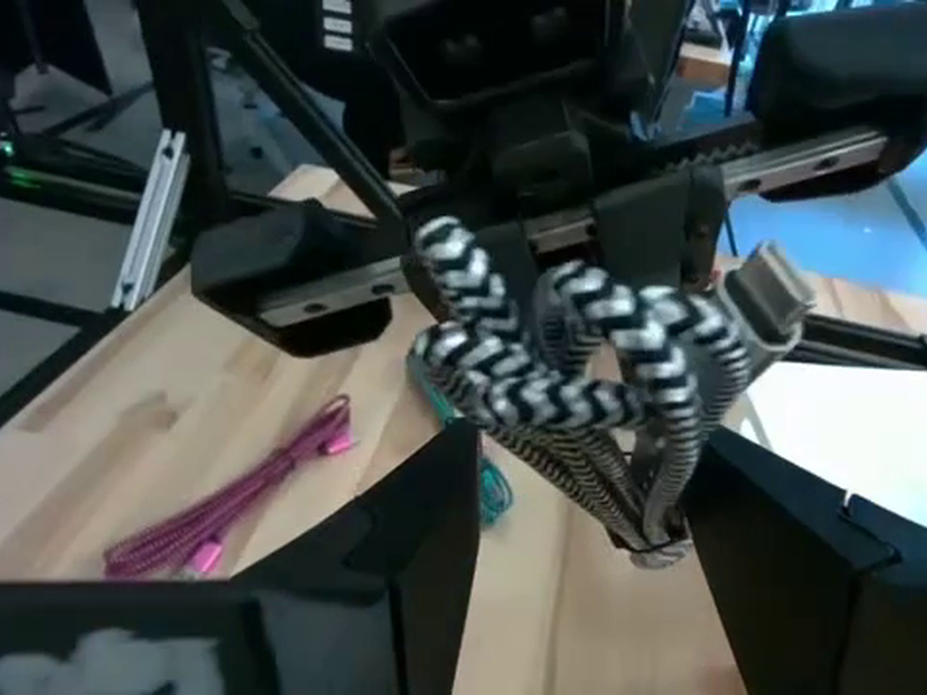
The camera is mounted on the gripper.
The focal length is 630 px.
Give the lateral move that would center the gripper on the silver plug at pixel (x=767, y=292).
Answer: right: 1.8 centimetres
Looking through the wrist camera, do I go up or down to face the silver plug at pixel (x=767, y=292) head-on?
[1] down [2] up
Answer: 2
